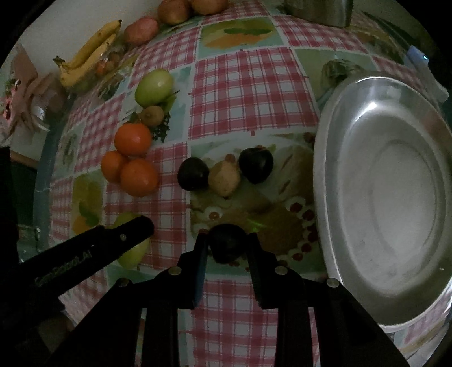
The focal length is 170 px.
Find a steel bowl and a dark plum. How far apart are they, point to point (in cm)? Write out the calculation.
Steel bowl: at (333, 175), depth ≈ 10.9 cm
Dark plum: at (228, 242), depth ≈ 10.9 cm
Offset across the image ≈ 8.9 cm
Depth offset = 10.9 - 10.9 = 0.0 cm
Distance = √(offset across the image² + depth offset²) = √(8.9² + 0.0²) = 8.9 cm
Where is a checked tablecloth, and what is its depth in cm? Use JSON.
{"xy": [249, 84], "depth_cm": 15.0}
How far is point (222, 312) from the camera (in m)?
0.124
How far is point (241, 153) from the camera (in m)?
0.125
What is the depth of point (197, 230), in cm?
14.3
